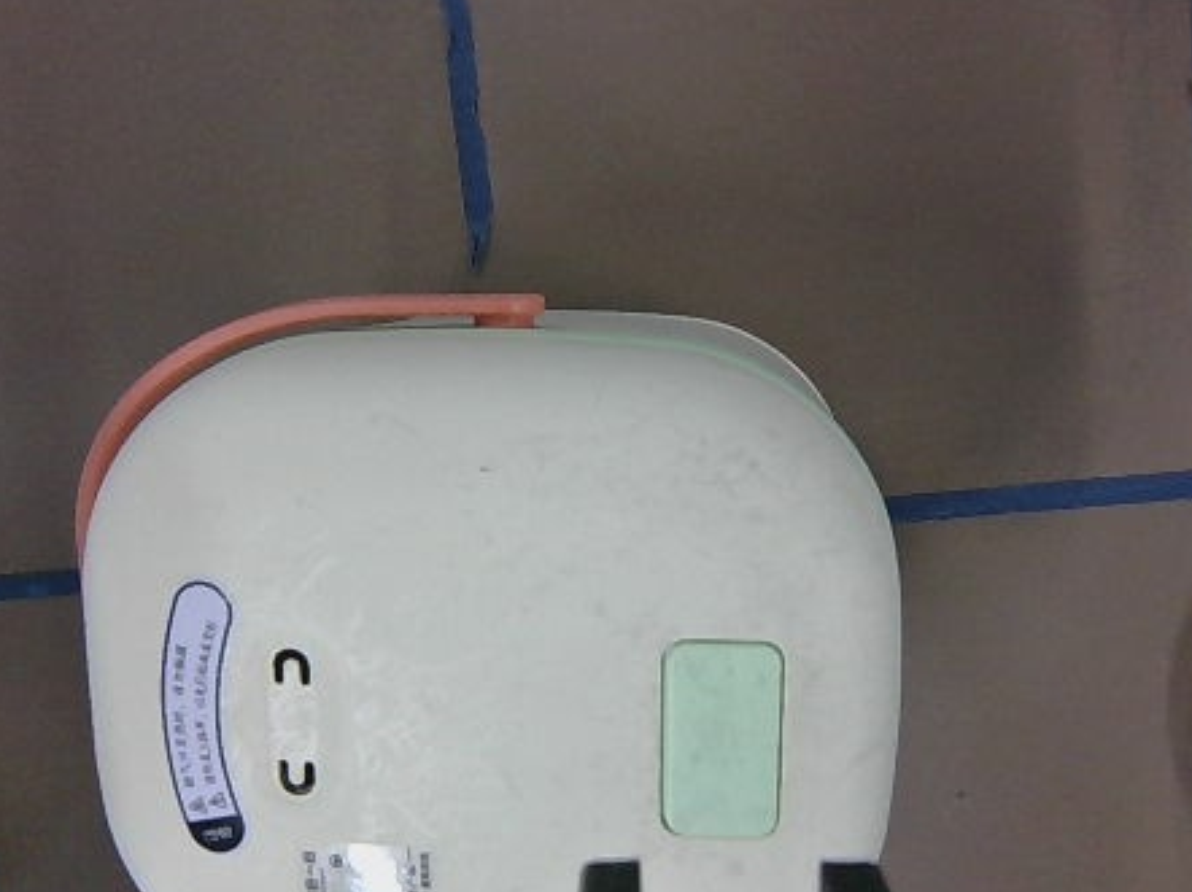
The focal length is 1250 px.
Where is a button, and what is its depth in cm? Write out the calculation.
Location: (724, 688)
Opposite edges: (717, 837), (724, 643)
Size in the image = √((724 - 717)² + (837 - 643)²) = 194 px
Physical size ≈ 4.4 cm
Depth = focal length × physical size / size in the image = 1250 × 4.4 / 194 = 28.4 cm
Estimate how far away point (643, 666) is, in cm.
26.2
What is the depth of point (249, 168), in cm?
43.6
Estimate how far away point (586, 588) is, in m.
0.26
